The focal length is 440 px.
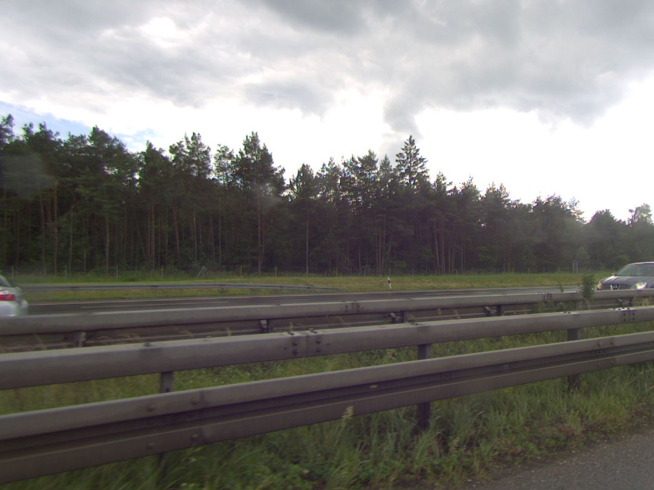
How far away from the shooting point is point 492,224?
64.7 meters

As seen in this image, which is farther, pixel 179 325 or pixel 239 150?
pixel 239 150

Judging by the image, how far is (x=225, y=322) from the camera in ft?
18.1

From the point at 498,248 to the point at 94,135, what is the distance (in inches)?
2053

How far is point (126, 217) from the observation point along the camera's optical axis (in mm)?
53145

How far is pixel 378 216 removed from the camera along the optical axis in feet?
173

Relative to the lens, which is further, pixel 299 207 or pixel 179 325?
pixel 299 207

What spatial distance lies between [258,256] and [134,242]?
13.2m

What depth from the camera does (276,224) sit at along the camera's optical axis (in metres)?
51.4

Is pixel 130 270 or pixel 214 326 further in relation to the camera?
pixel 130 270

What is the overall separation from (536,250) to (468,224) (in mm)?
24005

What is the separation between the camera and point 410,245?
6231 centimetres

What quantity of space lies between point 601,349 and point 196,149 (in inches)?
1989

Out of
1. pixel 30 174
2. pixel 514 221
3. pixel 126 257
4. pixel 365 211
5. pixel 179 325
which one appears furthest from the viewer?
pixel 514 221

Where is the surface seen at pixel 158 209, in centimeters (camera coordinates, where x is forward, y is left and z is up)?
(4672, 1692, 343)

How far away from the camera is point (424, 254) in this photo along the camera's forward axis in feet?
196

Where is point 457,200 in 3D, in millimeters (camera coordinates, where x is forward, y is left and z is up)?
(62466, -18835, 6185)

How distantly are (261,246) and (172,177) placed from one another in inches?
456

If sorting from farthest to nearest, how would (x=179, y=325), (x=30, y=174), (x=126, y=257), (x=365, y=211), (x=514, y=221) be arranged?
(x=514, y=221) > (x=365, y=211) > (x=126, y=257) > (x=30, y=174) > (x=179, y=325)

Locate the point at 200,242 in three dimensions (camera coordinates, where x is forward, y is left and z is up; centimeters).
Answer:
(4758, 1307, 25)

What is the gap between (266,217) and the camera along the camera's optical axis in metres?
58.0

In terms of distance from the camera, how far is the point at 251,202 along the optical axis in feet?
170

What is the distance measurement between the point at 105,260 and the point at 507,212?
52665mm
